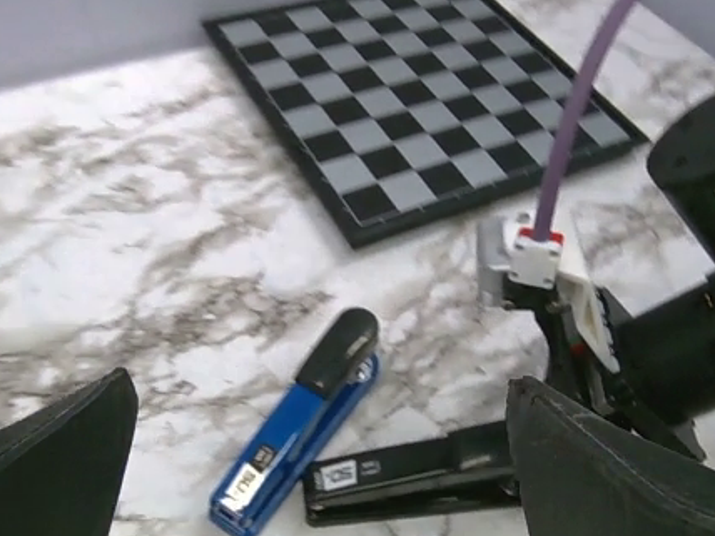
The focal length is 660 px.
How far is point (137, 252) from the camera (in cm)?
49.0
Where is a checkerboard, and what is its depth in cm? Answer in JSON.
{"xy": [411, 99], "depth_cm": 59.7}
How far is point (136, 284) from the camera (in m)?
0.473
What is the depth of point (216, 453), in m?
0.405
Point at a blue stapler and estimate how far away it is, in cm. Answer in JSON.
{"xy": [336, 376], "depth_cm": 38.5}
